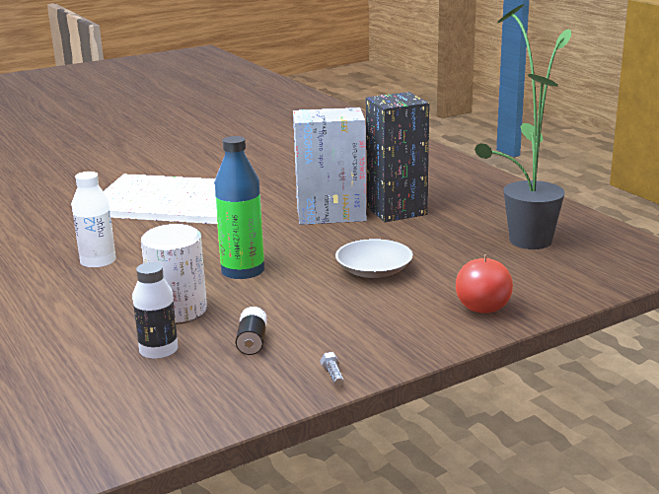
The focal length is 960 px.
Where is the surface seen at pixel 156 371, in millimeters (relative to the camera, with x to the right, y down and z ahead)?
(-201, 144, 1129)

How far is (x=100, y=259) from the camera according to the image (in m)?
1.390

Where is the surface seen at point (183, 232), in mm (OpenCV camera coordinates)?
(-184, -19, 1221)

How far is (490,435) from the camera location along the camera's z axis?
2325 millimetres

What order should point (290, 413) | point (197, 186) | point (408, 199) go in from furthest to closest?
point (197, 186), point (408, 199), point (290, 413)

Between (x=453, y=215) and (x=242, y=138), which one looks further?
(x=453, y=215)

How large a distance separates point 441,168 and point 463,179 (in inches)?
2.80

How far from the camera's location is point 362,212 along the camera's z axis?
1516mm

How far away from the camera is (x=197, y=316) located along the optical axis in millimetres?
1236

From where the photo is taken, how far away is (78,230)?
1.376m

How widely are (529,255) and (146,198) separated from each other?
0.635 meters

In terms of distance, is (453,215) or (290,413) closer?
(290,413)

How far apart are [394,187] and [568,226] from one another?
0.278 metres

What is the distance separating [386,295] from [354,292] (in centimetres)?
4.3

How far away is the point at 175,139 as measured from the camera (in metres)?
1.930

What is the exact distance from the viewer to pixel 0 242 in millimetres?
1484

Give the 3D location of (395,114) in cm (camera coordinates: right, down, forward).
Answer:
(9.9, -19.9, 145.0)

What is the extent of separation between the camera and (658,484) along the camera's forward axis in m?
2.135

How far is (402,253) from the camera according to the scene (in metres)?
1.371

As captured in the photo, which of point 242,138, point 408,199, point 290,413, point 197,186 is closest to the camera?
point 290,413

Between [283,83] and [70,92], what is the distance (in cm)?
49.7

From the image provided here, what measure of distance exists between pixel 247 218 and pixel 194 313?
0.158 metres

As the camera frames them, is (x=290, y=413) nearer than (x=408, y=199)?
Yes
